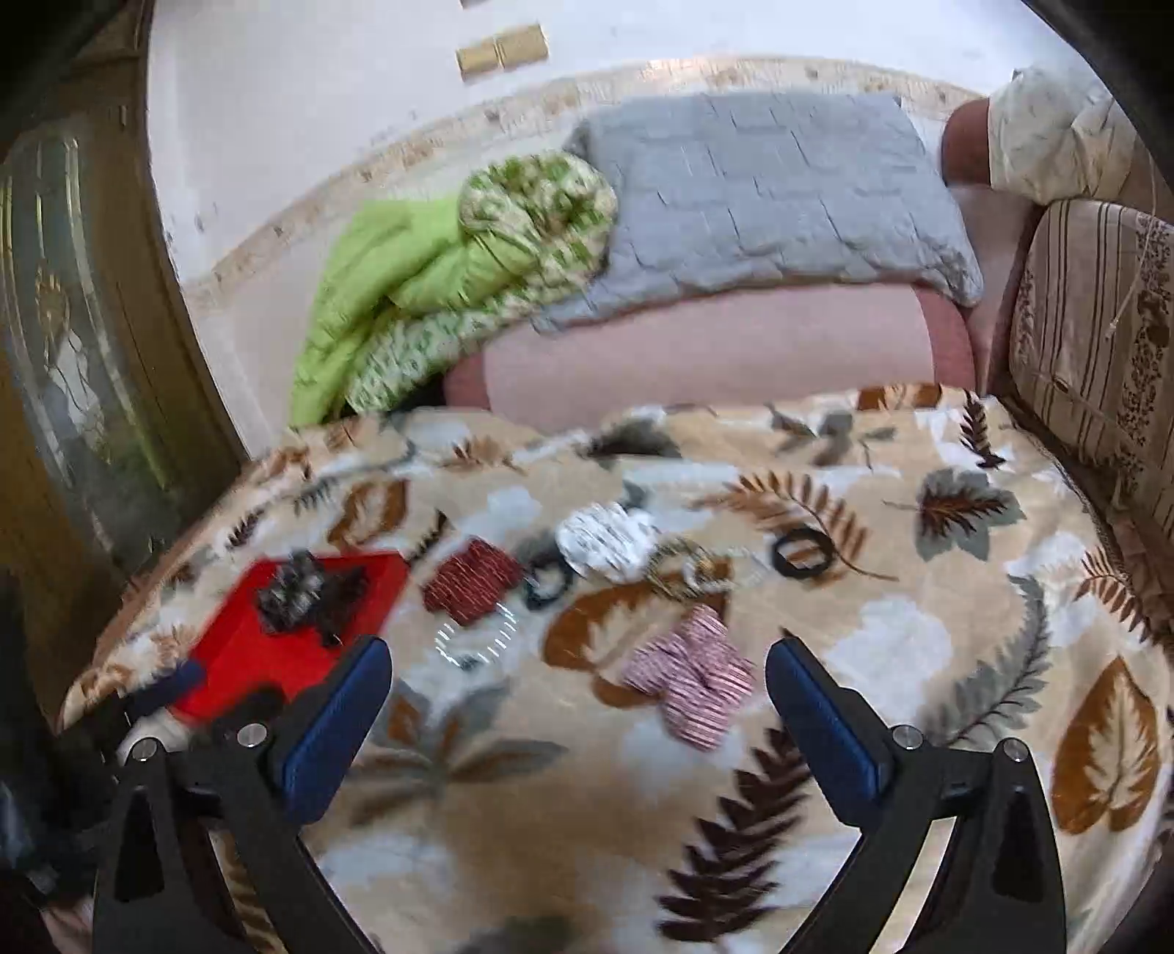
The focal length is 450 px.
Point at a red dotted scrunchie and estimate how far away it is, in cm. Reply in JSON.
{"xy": [470, 580], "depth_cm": 36.9}
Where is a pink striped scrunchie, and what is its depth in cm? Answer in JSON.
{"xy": [694, 679], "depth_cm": 26.5}
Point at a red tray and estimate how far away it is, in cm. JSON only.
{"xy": [235, 654], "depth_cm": 38.0}
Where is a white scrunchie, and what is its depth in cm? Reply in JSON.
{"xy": [606, 540], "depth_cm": 36.3}
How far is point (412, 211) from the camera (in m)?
0.60
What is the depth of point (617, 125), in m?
0.49
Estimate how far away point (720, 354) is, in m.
0.53
